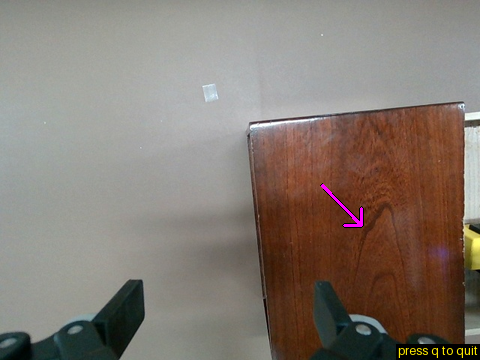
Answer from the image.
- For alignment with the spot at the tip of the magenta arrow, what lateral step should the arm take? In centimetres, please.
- 15.5 cm to the right
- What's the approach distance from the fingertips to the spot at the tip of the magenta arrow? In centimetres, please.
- 19.1 cm
